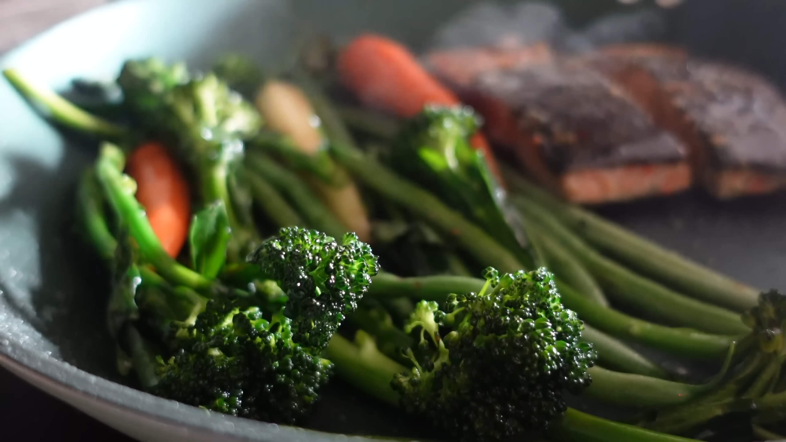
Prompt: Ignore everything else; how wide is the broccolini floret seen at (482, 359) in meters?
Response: The breadth of the broccolini floret seen at (482, 359) is about 0.033 m.

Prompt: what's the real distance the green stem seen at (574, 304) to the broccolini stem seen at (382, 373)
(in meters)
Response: Measured in 3D, the distance from the green stem seen at (574, 304) to the broccolini stem seen at (382, 373) is 0.050 m.

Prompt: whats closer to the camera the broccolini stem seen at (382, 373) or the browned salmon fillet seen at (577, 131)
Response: Between the browned salmon fillet seen at (577, 131) and the broccolini stem seen at (382, 373), the nearer to the camera turns out to be the broccolini stem.

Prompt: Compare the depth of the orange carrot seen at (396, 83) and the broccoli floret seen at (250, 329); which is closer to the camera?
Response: Out of the orange carrot seen at (396, 83) and the broccoli floret seen at (250, 329), closest to the camera is the broccoli floret.

